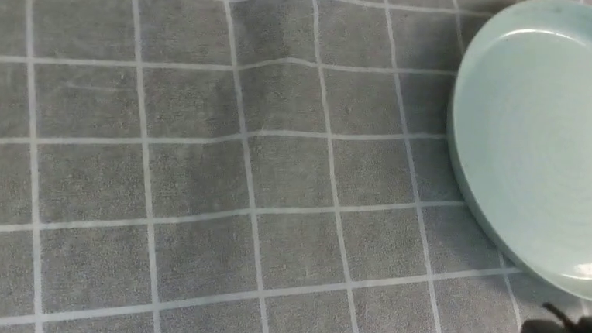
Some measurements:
**Question:** Where in the image do you see the plate, and how far from the camera (in centimeters)?
**Answer:** 567,145, 40 centimeters

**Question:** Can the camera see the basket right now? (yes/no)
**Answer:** no

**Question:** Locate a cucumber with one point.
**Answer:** no cucumber in this image

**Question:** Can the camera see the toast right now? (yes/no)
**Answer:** no

